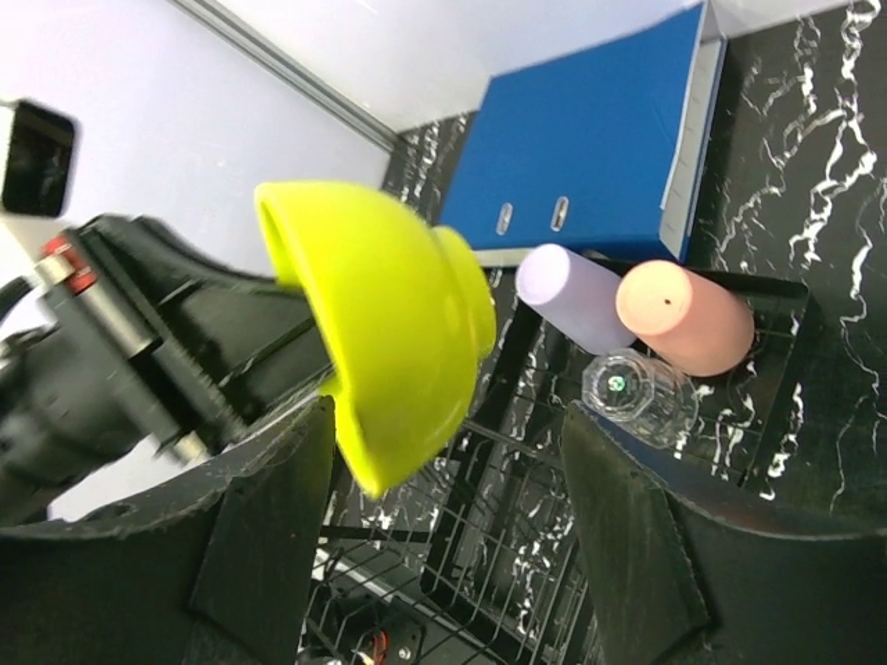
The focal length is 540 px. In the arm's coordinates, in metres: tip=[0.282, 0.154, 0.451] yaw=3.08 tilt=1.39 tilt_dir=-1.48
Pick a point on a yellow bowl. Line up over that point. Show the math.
Yellow bowl: at (395, 290)
Where the gripper would land: (442, 409)
Gap right in the image: about 0.004 m
Gap up in the image: about 0.026 m
Image right, in the arm's axes = (cos(yaw), sin(yaw)) = (cos(3.08), sin(3.08)) = (-0.998, 0.062)
Image up, in the arm's axes = (-sin(yaw), cos(yaw)) = (-0.062, -0.998)
Move = gap right * image right + gap up * image up = 0.004 * (-0.998, 0.062) + 0.026 * (-0.062, -0.998) = (-0.006, -0.026) m
Goal = tip + move = (0.282, 0.154) + (-0.006, -0.026) = (0.276, 0.128) m
Distance to move = sqrt((-0.006)^2 + (-0.026)^2) = 0.027 m
Already lined up (within 0.02 m)? 0.027 >= 0.02, so no
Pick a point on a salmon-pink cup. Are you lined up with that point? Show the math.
Salmon-pink cup: at (679, 312)
Where the gripper would land: (442, 409)
Gap right in the image: about -0.009 m (as if seen from straight overhead; perspective puts the point's pixel right of the landing spot)
Gap up in the image: about 0.149 m
Image right, in the arm's axes = (cos(yaw), sin(yaw)) = (cos(3.08), sin(3.08)) = (-0.998, 0.062)
Image up, in the arm's axes = (-sin(yaw), cos(yaw)) = (-0.062, -0.998)
Move = gap right * image right + gap up * image up = -0.009 * (-0.998, 0.062) + 0.149 * (-0.062, -0.998) = (0.000, -0.149) m
Goal = tip + move = (0.282, 0.154) + (0.000, -0.149) = (0.282, 0.005) m
Distance to move = sqrt(0.000^2 + (-0.149)^2) = 0.149 m
Lined up (within 0.02 m)? 0.149 >= 0.02, so no
